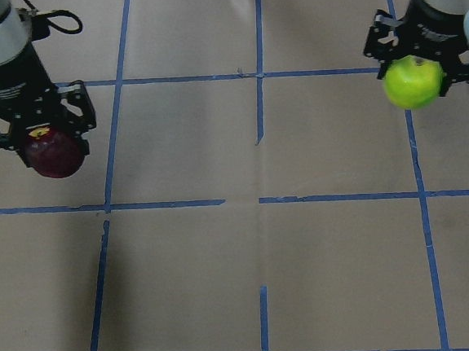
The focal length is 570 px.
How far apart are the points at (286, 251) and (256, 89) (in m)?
0.30
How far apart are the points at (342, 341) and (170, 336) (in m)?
0.24
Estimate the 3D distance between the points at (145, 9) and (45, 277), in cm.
52.6
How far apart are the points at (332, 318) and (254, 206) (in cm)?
20.5
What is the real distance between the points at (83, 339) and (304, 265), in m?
0.33
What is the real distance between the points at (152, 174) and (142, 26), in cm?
31.2
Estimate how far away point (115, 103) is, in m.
0.98
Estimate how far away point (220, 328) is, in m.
0.80
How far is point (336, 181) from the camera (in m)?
0.89
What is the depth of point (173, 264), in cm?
84.8
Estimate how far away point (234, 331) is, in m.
0.80
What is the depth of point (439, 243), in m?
0.84
